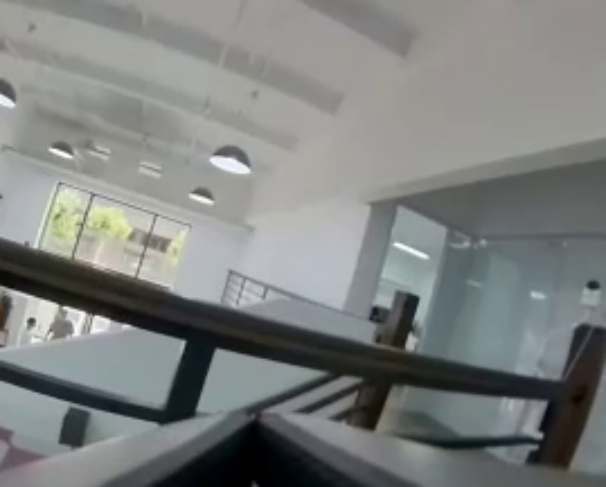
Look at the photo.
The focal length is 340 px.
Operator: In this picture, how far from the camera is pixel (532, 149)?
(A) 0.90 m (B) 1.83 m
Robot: (B) 1.83 m
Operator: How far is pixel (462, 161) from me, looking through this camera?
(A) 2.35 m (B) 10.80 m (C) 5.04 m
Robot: (A) 2.35 m
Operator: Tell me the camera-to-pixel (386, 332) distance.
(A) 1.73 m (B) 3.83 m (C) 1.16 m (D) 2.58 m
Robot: (D) 2.58 m
